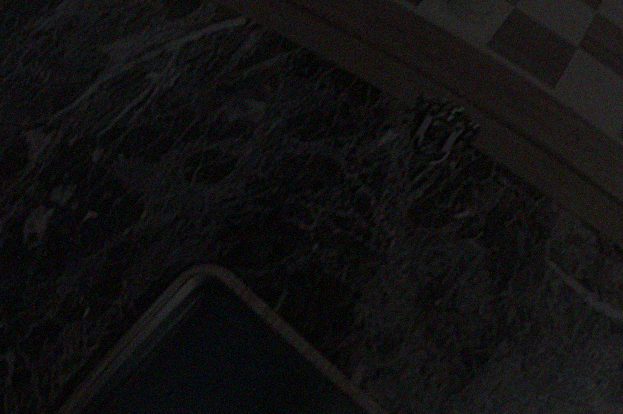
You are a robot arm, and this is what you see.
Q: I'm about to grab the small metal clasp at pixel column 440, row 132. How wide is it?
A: roughly 2.4cm
